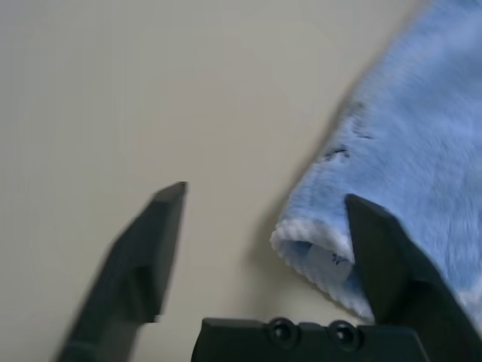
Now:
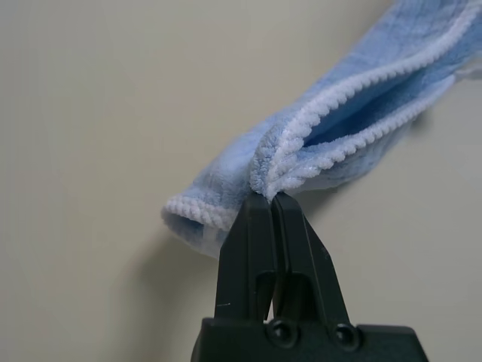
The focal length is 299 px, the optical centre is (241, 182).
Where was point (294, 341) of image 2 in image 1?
on the gripper
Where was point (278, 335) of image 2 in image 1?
on the gripper
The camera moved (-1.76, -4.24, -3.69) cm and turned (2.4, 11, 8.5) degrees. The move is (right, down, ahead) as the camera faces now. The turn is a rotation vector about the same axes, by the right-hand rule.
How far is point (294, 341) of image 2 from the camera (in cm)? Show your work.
Same point in image 1: it moves with the camera, so can't triangulate
Estimated depth ≈ 5.7 cm
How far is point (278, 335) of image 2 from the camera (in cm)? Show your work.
Same point in image 1: it moves with the camera, so can't triangulate
Estimated depth ≈ 5.9 cm
